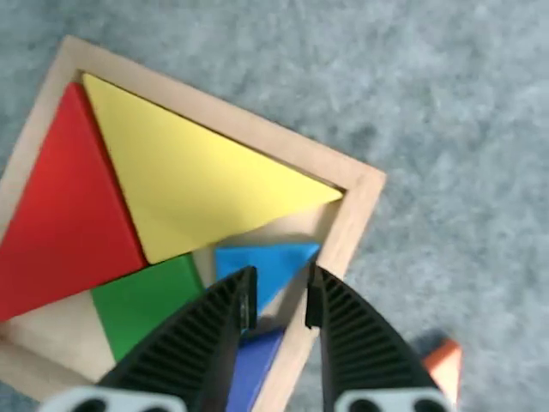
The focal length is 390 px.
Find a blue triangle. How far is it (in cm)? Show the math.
Position in the image: (279, 262)
Opposite edges: (266, 245), (269, 301)
Size in pixels = √((269 − 266)² + (301 − 245)²) = 56 px
Real size ≈ 1.9 cm
Depth = focal length × real size / size in pixels = 390 × 1.9 / 56 = 13.2 cm
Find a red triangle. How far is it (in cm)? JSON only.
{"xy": [71, 240], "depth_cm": 13.1}
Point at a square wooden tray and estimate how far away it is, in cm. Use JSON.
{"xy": [54, 347], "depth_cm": 14.0}
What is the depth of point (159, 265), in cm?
13.0
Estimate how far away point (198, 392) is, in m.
0.078
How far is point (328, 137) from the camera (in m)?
0.137
